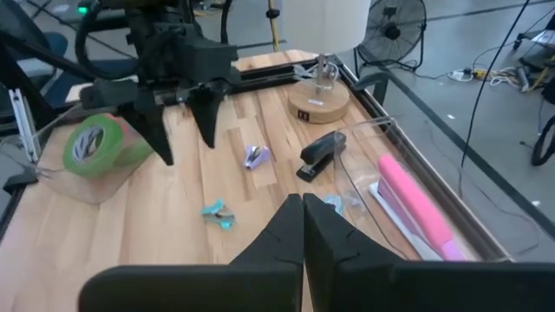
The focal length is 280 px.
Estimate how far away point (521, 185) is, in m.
1.52
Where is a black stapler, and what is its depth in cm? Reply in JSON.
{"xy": [316, 154], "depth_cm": 49.4}
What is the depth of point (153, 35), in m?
0.28
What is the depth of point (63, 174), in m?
0.54
